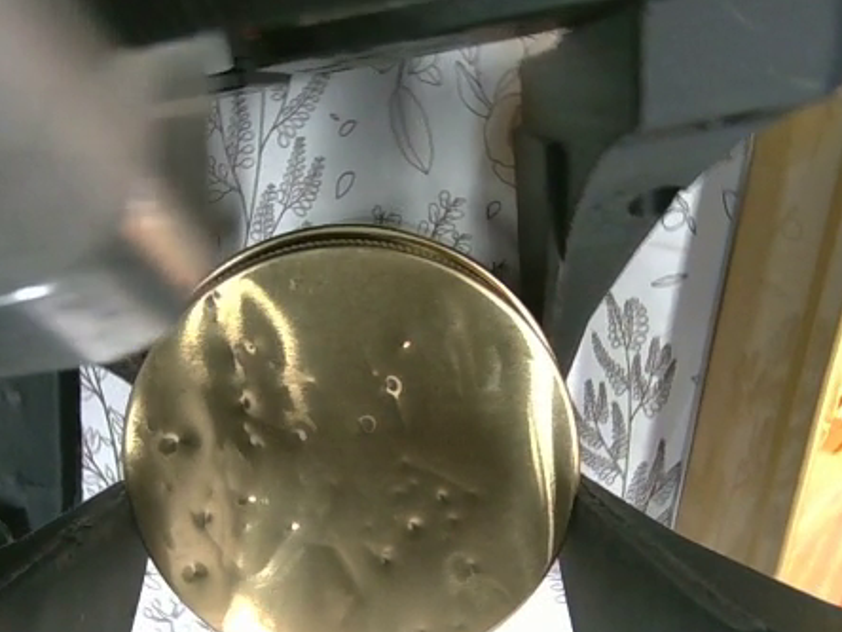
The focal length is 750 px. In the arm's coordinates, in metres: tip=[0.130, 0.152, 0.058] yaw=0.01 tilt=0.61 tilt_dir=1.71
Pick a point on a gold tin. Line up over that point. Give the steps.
Gold tin: pixel (353, 456)
Where the gripper would land: (354, 495)
Offset right in the picture ≈ 0.001 m
Offset up in the picture ≈ 0.015 m
Picture right, in the arm's axes = (cos(yaw), sin(yaw)) = (cos(0.01), sin(0.01)) = (1.000, 0.010)
Picture up, in the arm's axes = (-sin(yaw), cos(yaw)) = (-0.010, 1.000)
Move = offset right * picture right + offset up * picture up = 0.001 * (1.000, 0.010) + 0.015 * (-0.010, 1.000) = (0.001, 0.015) m
Goal = tip + move = (0.130, 0.152) + (0.001, 0.015) = (0.131, 0.167) m
Distance to move = sqrt(0.001^2 + 0.015^2) = 0.015 m
Lined up before the move (within 0.02 m)? 0.015 < 0.02, so yes
